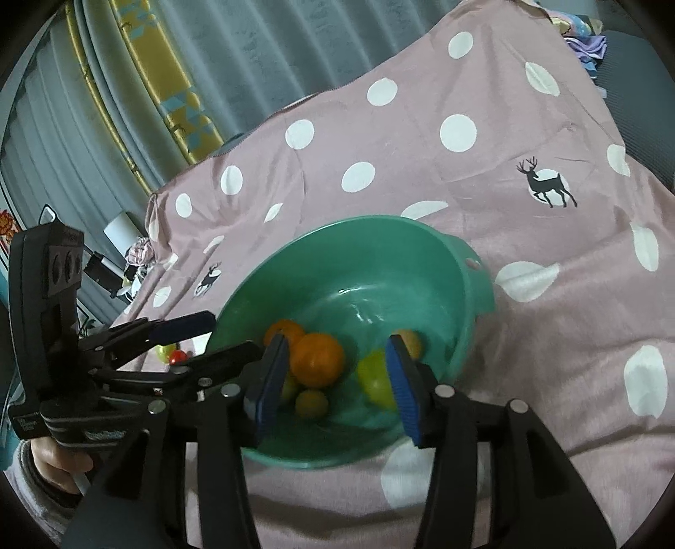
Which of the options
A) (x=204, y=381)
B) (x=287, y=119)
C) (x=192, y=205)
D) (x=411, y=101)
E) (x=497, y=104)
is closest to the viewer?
(x=204, y=381)

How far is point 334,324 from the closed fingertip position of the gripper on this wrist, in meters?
0.121

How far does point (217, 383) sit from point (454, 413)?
0.346 ft

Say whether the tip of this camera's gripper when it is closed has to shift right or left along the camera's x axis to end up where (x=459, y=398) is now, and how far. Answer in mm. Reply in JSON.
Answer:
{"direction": "right", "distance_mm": 37}

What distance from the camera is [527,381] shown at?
137mm

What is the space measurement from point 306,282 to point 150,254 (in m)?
0.788

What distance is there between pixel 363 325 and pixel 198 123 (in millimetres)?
1096

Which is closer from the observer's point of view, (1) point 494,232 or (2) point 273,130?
(1) point 494,232

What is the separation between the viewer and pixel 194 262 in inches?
22.18

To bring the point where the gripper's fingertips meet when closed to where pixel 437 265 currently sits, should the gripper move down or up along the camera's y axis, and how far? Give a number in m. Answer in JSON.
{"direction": "up", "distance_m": 0.044}

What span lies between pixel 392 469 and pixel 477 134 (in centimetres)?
45.3

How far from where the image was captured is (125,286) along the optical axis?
720 millimetres

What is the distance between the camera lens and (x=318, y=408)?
0.179 meters

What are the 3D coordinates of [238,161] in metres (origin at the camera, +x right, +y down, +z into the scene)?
(-0.243, -0.276, 0.543)

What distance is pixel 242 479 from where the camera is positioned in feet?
0.143

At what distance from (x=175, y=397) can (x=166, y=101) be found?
3.862 ft

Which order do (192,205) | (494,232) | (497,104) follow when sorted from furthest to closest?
1. (192,205)
2. (497,104)
3. (494,232)

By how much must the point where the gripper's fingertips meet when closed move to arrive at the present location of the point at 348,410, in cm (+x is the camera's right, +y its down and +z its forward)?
(0.6, 6.8, 5.3)

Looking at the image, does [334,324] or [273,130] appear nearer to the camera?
[334,324]

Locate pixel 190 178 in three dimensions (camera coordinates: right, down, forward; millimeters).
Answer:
(-406, -268, 583)

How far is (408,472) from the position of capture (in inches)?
5.09

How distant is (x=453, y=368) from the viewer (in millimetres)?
101

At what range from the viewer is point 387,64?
1.309 feet

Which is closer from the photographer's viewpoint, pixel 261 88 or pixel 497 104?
pixel 497 104

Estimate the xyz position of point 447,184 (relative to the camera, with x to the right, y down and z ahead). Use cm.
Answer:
(16.5, -14.0, 35.2)

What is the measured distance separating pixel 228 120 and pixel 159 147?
0.373 m

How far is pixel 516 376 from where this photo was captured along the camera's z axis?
0.473 ft
